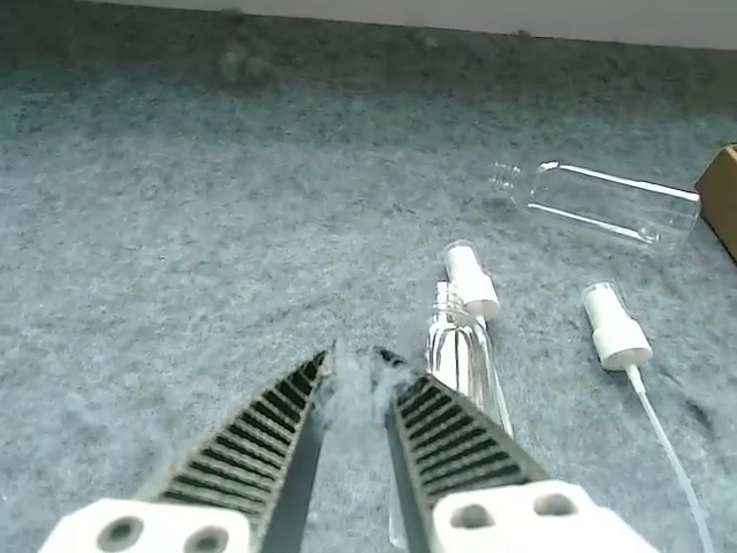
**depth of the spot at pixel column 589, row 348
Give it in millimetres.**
279

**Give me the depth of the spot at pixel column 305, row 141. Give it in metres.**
0.37

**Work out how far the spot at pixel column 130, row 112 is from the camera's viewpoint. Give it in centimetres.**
37

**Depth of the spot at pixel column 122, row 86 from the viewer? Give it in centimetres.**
39

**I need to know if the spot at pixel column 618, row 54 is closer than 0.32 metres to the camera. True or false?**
false

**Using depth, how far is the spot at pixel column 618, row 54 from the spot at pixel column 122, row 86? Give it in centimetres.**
46

